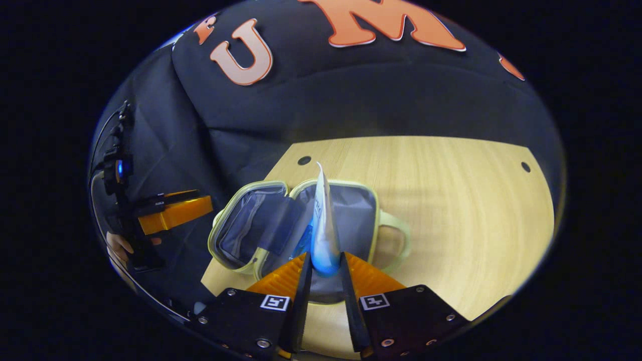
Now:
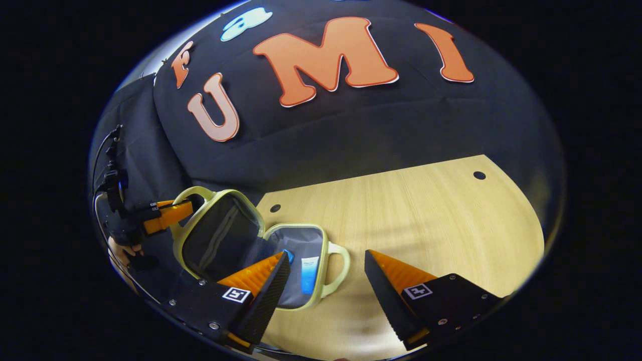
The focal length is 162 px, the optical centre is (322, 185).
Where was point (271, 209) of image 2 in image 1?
[298, 162]
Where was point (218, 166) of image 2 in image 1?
[241, 112]
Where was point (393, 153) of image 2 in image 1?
[448, 119]
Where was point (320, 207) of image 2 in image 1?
[361, 165]
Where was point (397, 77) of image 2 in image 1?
[464, 48]
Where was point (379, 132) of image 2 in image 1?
[440, 93]
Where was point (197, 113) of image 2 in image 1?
[221, 59]
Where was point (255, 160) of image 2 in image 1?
[287, 105]
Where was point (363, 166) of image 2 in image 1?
[414, 126]
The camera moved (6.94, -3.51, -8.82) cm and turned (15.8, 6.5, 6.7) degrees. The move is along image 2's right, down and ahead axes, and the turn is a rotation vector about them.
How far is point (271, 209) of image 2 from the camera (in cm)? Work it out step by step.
In image 1: (298, 162)
Lens distortion: small
Corrected for the turn = (298, 162) rotated by (-15.8, -6.5, -6.7) degrees = (279, 211)
Parallax in x = 279 - 271 = 8 px, too small to triangulate
Estimated depth ≈ 67.2 cm
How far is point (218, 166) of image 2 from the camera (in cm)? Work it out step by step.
In image 1: (241, 112)
Lens distortion: too large to triangulate
Estimated depth ≈ 66.5 cm
